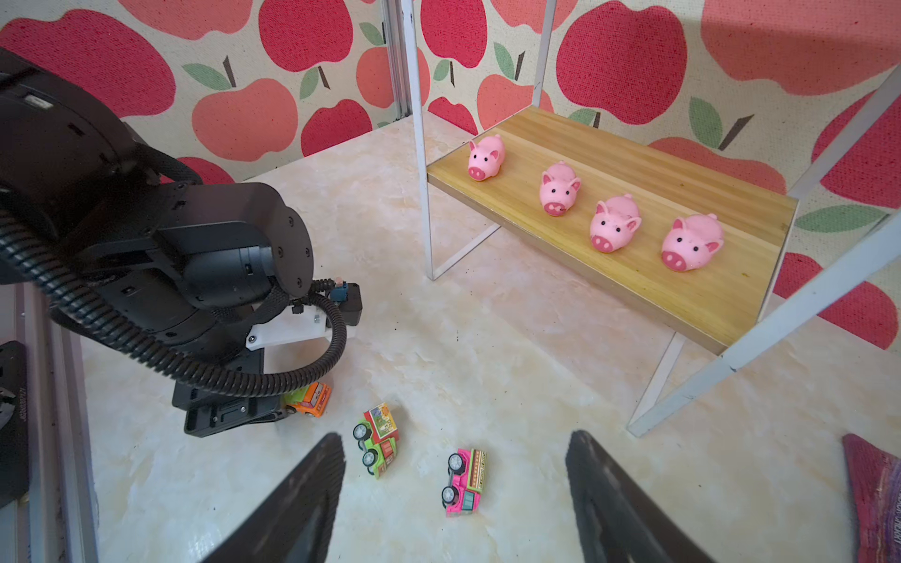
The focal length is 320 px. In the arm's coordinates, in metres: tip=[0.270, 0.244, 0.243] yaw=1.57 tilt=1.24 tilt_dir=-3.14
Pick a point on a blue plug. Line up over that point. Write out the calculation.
Blue plug: pixel (339, 294)
Where the gripper would land: (454, 540)
Offset right in the picture ≈ -0.106 m
Offset up in the picture ≈ 0.161 m
Picture right, in the arm's axes = (cos(yaw), sin(yaw)) = (cos(1.57), sin(1.57)) = (0.001, 1.000)
Picture up, in the arm's axes = (-sin(yaw), cos(yaw)) = (-1.000, 0.001)
Move = offset right × picture right + offset up × picture up = -0.106 × (0.001, 1.000) + 0.161 × (-1.000, 0.001) = (-0.161, -0.106) m
New position = tip + move = (0.270, 0.244) + (-0.161, -0.106) = (0.109, 0.138) m
Distance to move = √((-0.161)² + (-0.106)²) = 0.193 m
Already lined up (within 0.02 m)? 0.193 ≥ 0.02, so no
